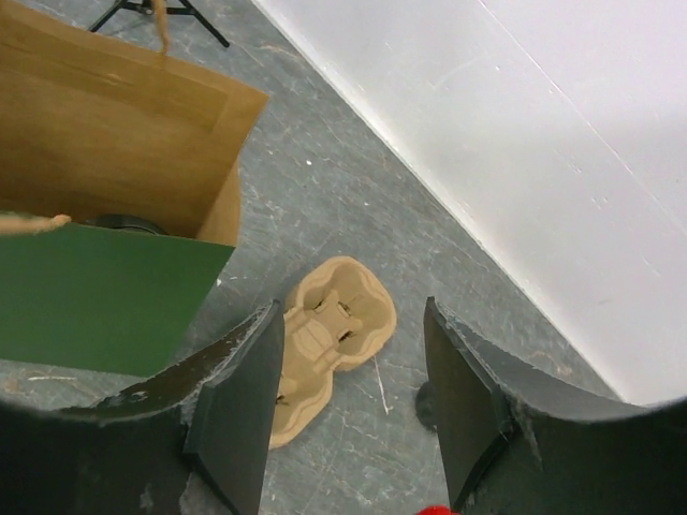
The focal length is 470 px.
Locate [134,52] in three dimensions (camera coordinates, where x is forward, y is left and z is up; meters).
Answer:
(0.260, 0.116, 0.114)

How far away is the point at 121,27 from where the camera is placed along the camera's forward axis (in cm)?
59.3

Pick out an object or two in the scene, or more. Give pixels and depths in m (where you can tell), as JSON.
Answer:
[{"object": "bag", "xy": [67, 290], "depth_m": 0.277}, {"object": "brown pulp cup tray", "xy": [335, 322]}]

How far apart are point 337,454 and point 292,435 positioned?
111 millimetres

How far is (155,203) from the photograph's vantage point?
14.85 inches

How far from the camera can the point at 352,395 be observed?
524 millimetres

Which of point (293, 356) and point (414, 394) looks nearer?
point (293, 356)

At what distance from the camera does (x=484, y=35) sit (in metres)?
0.600

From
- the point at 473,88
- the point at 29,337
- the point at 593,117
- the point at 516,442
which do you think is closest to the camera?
the point at 516,442

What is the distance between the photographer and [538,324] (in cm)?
73.1

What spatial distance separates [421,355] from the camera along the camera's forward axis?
594mm

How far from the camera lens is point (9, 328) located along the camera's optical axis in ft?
1.080

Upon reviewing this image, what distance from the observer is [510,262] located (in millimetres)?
750

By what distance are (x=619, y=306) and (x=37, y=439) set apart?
79.0 centimetres

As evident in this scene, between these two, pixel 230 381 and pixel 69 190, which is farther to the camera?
pixel 69 190

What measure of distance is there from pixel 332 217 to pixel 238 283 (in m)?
0.168

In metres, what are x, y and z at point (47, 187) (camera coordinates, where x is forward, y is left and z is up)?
(0.361, 0.226, 0.054)

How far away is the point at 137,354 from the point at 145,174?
0.144 metres
